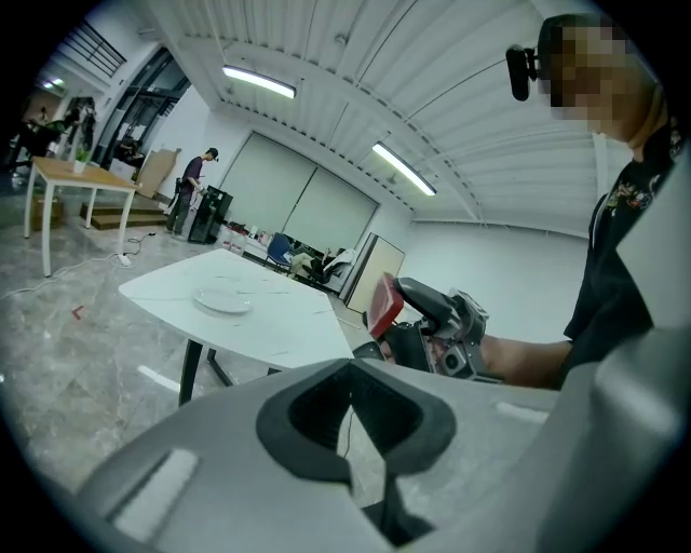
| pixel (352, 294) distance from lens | 3.8 m. |
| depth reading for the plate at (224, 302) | 0.4 m. |
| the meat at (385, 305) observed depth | 0.2 m. |
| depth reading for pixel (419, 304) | 0.2 m. |
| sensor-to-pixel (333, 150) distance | 3.2 m. |
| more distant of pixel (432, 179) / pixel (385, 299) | Pixel (432, 179). |
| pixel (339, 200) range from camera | 3.9 m. |
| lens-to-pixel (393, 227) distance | 4.2 m. |
